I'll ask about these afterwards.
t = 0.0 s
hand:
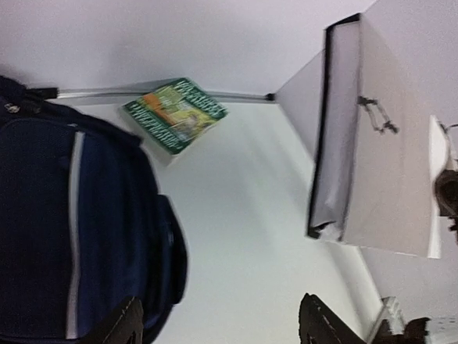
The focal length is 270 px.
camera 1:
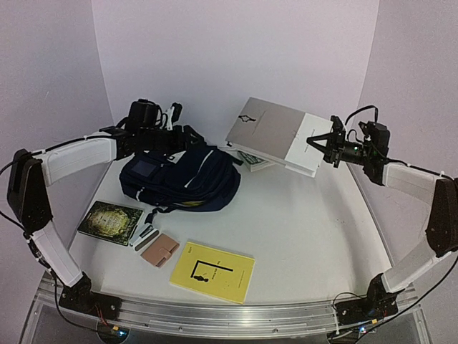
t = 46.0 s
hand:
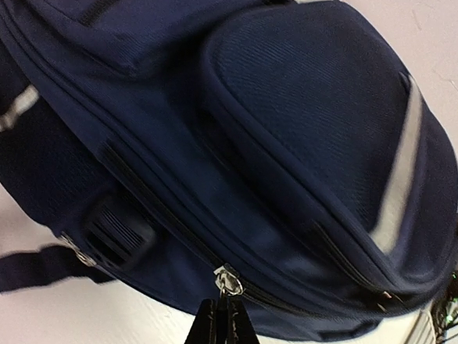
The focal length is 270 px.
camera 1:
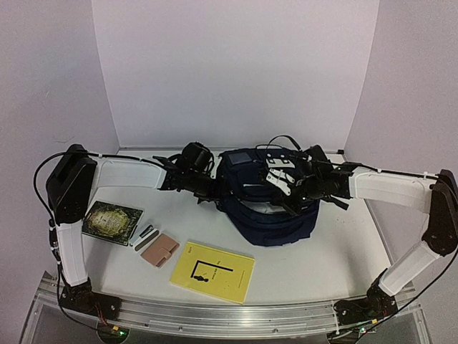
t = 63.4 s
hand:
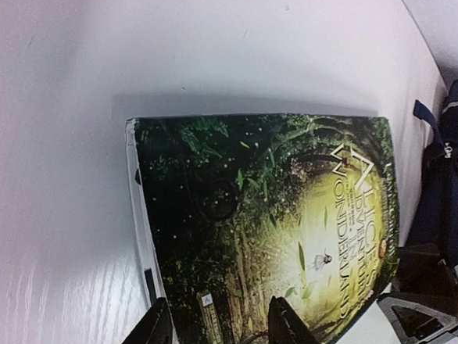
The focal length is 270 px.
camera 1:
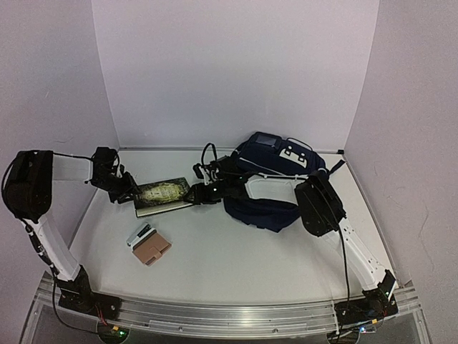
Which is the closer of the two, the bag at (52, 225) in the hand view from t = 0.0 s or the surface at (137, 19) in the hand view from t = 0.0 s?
The bag at (52, 225) in the hand view from t = 0.0 s
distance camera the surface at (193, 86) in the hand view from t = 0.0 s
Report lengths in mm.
552 mm
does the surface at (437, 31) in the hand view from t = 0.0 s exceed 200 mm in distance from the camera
Yes
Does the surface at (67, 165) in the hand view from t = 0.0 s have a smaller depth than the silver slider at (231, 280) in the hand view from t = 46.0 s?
No
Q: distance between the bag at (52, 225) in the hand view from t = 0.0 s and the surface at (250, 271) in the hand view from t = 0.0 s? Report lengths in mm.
324 mm
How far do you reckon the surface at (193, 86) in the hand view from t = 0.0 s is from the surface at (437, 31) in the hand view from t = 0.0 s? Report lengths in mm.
634 mm
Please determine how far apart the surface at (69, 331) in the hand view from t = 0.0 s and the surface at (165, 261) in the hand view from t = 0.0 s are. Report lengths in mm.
133 mm
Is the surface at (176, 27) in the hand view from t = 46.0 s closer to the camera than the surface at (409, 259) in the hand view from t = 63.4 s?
Yes
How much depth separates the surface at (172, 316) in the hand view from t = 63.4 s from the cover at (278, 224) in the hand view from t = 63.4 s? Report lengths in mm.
31 mm
